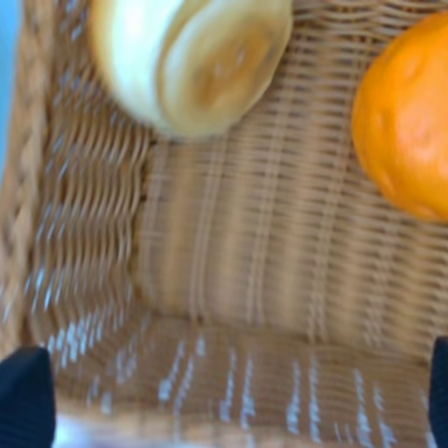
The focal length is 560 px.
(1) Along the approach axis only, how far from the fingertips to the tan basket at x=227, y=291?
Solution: 12.2 centimeters
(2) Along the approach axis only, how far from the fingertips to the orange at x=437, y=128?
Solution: 9.7 centimeters
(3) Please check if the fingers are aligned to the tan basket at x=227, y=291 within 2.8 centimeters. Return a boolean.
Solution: false
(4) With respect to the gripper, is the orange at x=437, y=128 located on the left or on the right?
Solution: right
